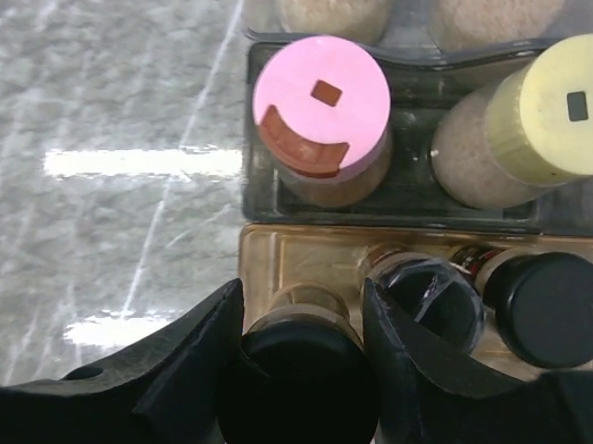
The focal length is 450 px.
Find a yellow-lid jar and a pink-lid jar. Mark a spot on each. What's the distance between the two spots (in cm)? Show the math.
Yellow-lid jar: at (576, 105), depth ~ 14.5 cm
Pink-lid jar: at (320, 99), depth ~ 15.0 cm
Offset in the image plane ~ 8.4 cm
Depth offset = 15.0 - 14.5 = 0.5 cm
Distance = sqrt(offset in the image plane**2 + depth offset**2) = sqrt(8.4**2 + 0.5**2) = 8.4 cm
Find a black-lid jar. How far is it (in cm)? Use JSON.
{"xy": [298, 405], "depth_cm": 10.9}
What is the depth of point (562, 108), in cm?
14.6
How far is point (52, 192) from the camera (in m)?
0.27
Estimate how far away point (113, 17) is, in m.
0.27
